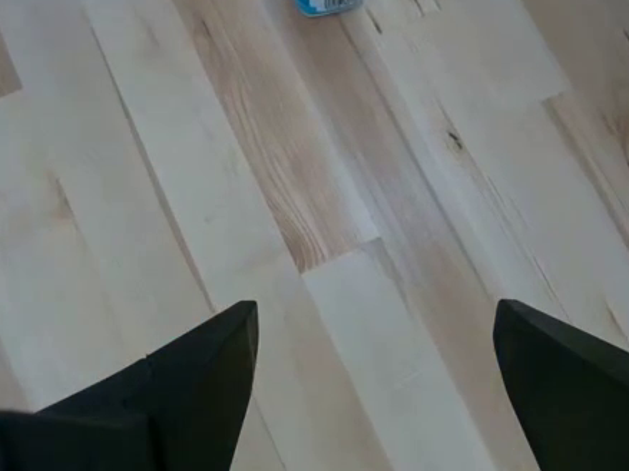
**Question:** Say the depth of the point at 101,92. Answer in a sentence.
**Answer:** The point at 101,92 lies at roughly 245 mm from the camera.

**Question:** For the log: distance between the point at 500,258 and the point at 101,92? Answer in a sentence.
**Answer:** A string stretched from the point at 500,258 to the point at 101,92 would measure 220 mm.

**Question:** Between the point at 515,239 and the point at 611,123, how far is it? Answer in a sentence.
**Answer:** From the point at 611,123 to the point at 515,239 it is 85 mm.

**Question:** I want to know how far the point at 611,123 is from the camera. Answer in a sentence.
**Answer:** In this image, the depth of the point at 611,123 is roughly 241 mm.

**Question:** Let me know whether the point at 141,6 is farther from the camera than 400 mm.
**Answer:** Nope.

